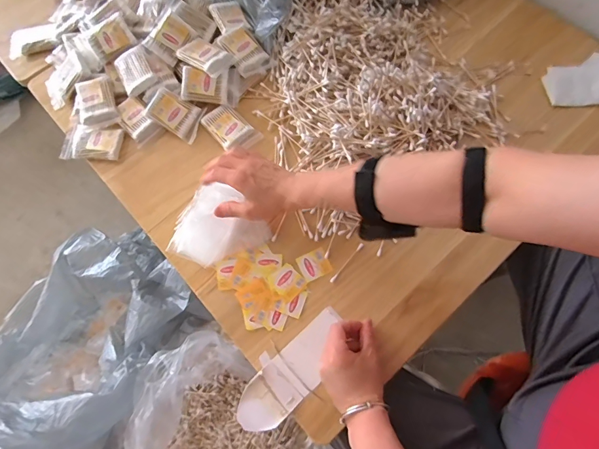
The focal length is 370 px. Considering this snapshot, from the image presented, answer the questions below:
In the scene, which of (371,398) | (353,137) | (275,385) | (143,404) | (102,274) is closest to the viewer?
(371,398)

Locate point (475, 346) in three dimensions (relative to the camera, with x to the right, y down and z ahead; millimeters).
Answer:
(425, 294, 899)

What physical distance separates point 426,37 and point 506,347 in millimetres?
707

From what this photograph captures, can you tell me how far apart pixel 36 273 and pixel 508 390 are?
1.15 metres

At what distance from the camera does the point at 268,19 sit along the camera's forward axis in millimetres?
567

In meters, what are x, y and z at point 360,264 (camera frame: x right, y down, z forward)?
(0.084, 0.055, 0.514)

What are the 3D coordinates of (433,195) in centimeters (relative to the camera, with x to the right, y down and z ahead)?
(12.6, -2.8, 35.1)

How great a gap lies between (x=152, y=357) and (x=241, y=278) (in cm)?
39.9

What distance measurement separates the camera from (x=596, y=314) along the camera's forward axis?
45.4 cm

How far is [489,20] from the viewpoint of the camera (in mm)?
594

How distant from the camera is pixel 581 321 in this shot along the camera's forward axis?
1.513 ft

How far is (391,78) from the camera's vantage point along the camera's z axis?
52.0 centimetres

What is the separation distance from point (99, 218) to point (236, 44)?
734 mm

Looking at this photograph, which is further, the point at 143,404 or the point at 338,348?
the point at 143,404

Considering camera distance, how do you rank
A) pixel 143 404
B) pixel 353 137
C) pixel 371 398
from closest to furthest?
pixel 371 398 < pixel 353 137 < pixel 143 404

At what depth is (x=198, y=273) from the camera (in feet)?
1.69

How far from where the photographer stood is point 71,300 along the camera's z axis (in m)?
0.90

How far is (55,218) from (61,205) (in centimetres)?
4.1

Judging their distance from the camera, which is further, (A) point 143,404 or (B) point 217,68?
(A) point 143,404

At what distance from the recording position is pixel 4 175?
3.635 feet

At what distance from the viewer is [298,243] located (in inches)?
20.70

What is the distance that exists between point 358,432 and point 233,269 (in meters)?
0.25

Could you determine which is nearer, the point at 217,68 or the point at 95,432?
the point at 217,68
